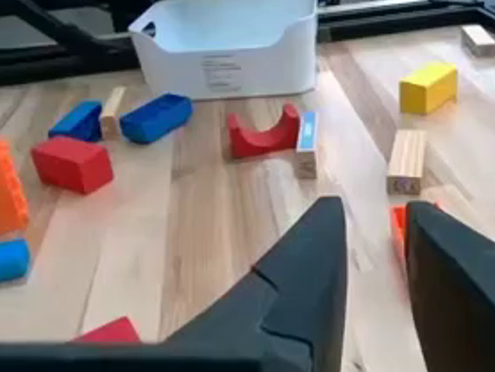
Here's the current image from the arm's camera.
The longest side of the red block located at (72, 161) is approximately 2.6 inches.
A grasp on the red block located at (72, 161) requires a jaw opening of about 1.6 inches.
The z-distance from the camera to the red block located at (72, 161) is 17.7 inches.
